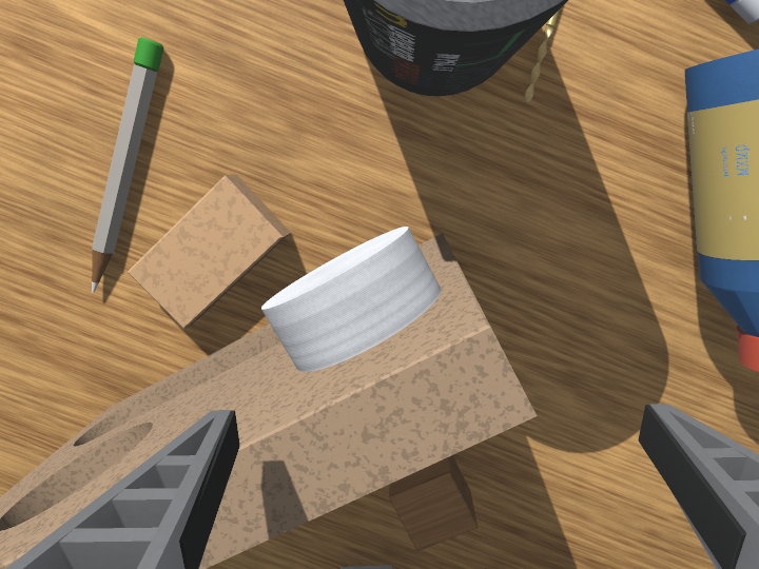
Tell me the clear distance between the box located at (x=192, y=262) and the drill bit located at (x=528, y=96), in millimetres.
about 108 mm

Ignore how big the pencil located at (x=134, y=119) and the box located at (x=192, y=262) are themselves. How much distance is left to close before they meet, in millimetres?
about 12 mm

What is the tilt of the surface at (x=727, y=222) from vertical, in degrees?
about 25 degrees

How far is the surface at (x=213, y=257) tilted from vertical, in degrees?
about 90 degrees

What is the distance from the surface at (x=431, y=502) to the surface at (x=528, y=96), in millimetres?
about 168 mm

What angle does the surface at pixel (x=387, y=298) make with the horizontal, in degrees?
about 30 degrees

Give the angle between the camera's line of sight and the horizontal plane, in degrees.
about 77 degrees

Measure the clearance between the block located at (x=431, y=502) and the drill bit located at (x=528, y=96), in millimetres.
about 149 mm

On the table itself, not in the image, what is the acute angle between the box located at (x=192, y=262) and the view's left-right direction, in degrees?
about 42 degrees

